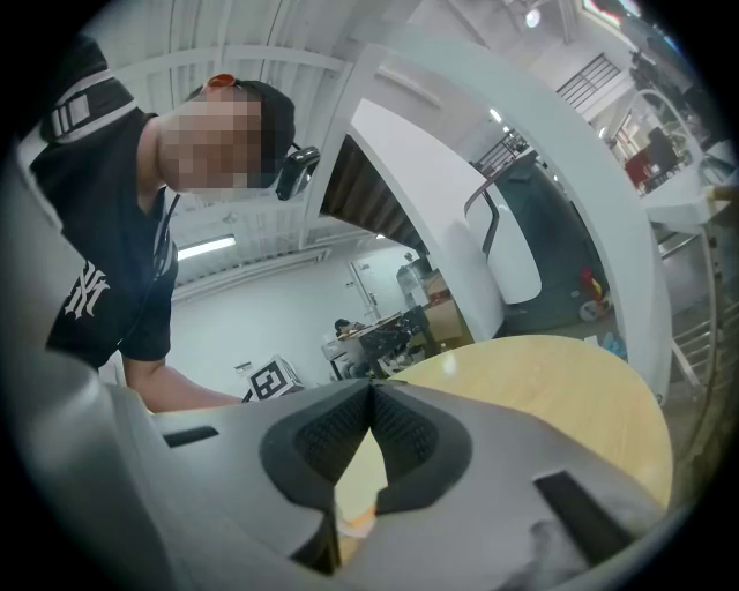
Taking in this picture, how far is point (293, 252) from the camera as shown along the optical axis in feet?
11.057

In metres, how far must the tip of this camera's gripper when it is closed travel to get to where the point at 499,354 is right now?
0.353

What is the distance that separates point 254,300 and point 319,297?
4.056ft

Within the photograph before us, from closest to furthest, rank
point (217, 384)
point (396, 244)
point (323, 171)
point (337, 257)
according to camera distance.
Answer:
point (323, 171) < point (217, 384) < point (337, 257) < point (396, 244)

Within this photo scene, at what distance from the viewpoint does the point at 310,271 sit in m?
3.527

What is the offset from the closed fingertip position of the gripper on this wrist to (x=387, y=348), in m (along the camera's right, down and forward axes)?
(0.103, 0.232, 0.769)

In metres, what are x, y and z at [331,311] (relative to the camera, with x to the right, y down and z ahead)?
(-0.736, 0.363, 3.439)

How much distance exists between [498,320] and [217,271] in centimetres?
413.8

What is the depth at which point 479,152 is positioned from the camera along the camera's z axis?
4.365 metres

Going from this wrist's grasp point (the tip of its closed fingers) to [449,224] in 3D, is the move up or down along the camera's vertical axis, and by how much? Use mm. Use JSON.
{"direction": "up", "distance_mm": 575}

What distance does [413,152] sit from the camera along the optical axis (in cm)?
150.4

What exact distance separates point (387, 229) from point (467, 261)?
1914mm

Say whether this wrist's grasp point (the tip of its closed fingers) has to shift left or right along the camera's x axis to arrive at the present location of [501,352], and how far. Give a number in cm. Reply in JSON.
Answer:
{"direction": "right", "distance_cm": 29.0}

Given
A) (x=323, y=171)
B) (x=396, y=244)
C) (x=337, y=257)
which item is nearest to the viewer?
(x=323, y=171)

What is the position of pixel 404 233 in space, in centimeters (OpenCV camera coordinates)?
(61.4, -101.5, 287.3)

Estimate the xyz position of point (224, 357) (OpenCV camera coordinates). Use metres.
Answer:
(-2.439, 1.090, 2.365)

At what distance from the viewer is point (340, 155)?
1662 millimetres

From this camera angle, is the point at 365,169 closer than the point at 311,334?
Yes

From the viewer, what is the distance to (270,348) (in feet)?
9.001

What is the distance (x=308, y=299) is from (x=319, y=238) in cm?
119.1

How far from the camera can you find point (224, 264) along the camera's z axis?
2628 mm

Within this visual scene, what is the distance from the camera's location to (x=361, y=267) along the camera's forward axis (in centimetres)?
407.3

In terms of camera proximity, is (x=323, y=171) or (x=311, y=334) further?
(x=311, y=334)

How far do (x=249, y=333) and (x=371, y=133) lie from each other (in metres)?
3.337

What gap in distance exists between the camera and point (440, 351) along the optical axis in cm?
103.9

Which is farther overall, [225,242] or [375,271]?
[375,271]

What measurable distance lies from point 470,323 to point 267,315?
3.129m
